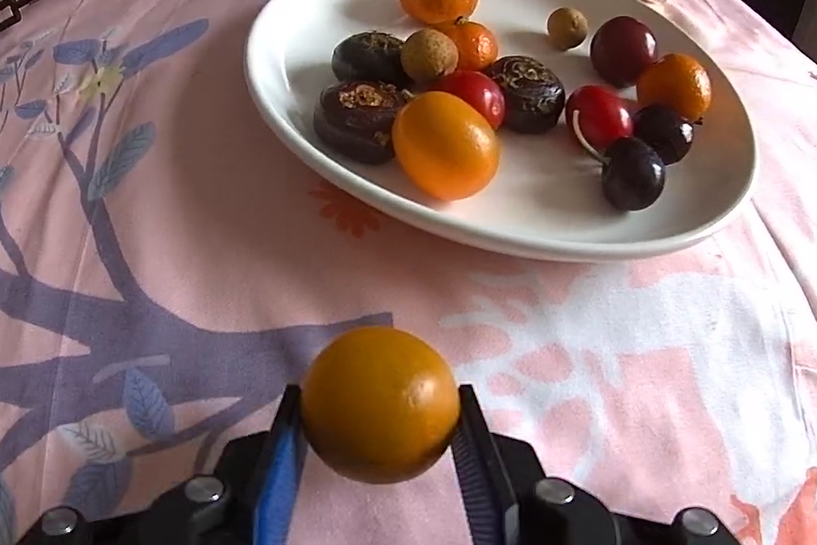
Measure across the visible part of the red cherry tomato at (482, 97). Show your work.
True size: about 2.8 cm
Edges: (446, 75), (505, 112)
Size in pixels = sqrt((505 - 446)^2 + (112 - 75)^2) = 70 px
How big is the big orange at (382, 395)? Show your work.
True size: about 3.5 cm
Edges: (343, 475), (413, 335)
Size in pixels = sqrt((413 - 343)^2 + (475 - 335)^2) = 157 px
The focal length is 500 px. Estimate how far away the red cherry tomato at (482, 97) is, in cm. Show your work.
Distance = focal length * true size / size in pixels = 500 * 2.8 / 70 = 20.0 cm
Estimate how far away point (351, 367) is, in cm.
10.2
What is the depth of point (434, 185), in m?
0.169
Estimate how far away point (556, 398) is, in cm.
15.1
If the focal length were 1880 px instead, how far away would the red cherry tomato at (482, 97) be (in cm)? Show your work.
Distance = focal length * true size / size in pixels = 1880 * 2.8 / 70 = 75.2 cm
